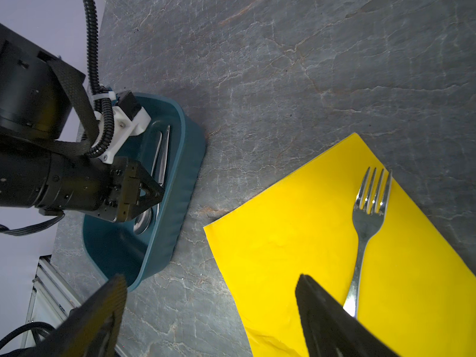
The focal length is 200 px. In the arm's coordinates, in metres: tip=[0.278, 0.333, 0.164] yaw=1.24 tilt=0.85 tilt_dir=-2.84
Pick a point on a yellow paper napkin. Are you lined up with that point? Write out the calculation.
Yellow paper napkin: pixel (287, 236)
Where the gripper would land if it went straight down: (285, 244)
Gap right in the picture ≈ 0.003 m
Gap up in the picture ≈ 0.007 m
Picture right, in the arm's axes = (cos(yaw), sin(yaw)) = (cos(1.24), sin(1.24)) = (0.325, 0.946)
Picture up, in the arm's axes = (-sin(yaw), cos(yaw)) = (-0.946, 0.325)
Move = gap right × picture right + gap up × picture up = 0.003 × (0.325, 0.946) + 0.007 × (-0.946, 0.325) = (-0.006, 0.005) m
New position = tip + move = (0.278, 0.333) + (-0.006, 0.005) = (0.272, 0.338) m
Length of the move = √((-0.006)² + 0.005²) = 0.008 m
Lined up (within 0.02 m)? 0.008 < 0.02, so yes
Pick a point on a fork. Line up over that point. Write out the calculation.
Fork: pixel (366, 218)
Where the gripper would land if it went straight down: (285, 244)
Gap right in the picture ≈ 0.073 m
Gap up in the picture ≈ 0.026 m
Picture right, in the arm's axes = (cos(yaw), sin(yaw)) = (cos(1.24), sin(1.24)) = (0.325, 0.946)
Picture up, in the arm's axes = (-sin(yaw), cos(yaw)) = (-0.946, 0.325)
Move = gap right × picture right + gap up × picture up = 0.073 × (0.325, 0.946) + 0.026 × (-0.946, 0.325) = (-0.001, 0.078) m
New position = tip + move = (0.278, 0.333) + (-0.001, 0.078) = (0.277, 0.411) m
Length of the move = √((-0.001)² + 0.078²) = 0.078 m
Lined up to begin with (within 0.02 m)? 0.078 ≥ 0.02, so no
